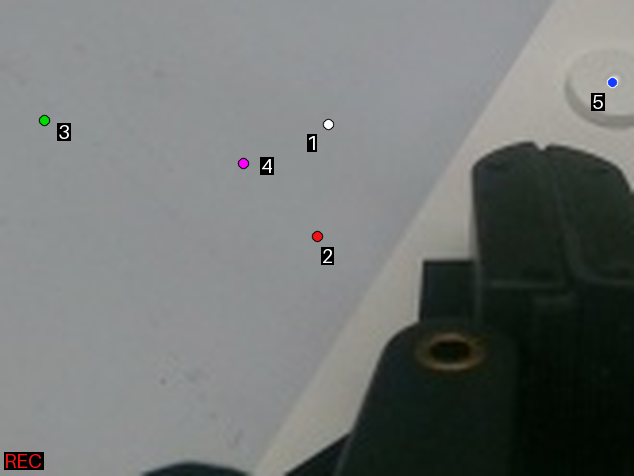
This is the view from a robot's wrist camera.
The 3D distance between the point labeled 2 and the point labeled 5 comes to 0.059 metres.
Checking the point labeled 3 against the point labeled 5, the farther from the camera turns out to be the point labeled 3.
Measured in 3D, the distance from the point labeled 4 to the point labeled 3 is 0.042 metres.
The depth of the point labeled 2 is 0.154 metres.
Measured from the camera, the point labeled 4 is 0.164 metres away.
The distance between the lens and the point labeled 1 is 0.168 metres.
